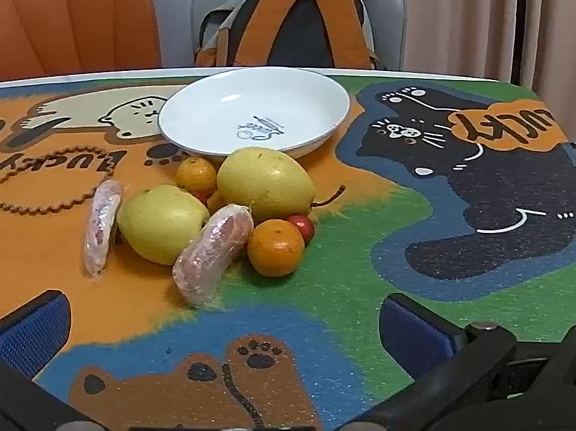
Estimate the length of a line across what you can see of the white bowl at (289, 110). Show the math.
Actual size ≈ 20.5 cm
Opposite edges: (160, 111), (347, 111)
Apparent size = 347 - 160 = 187 px
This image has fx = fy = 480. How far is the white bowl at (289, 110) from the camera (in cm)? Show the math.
Depth = focal length · actual size / apparent size = 480 · 20.5 / 187 = 52.6 cm
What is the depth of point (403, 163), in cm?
46.1
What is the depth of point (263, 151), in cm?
40.0
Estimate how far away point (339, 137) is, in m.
0.52
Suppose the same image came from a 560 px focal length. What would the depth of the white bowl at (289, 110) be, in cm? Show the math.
Depth = focal length · actual size / apparent size = 560 · 20.5 / 187 = 61.4 cm
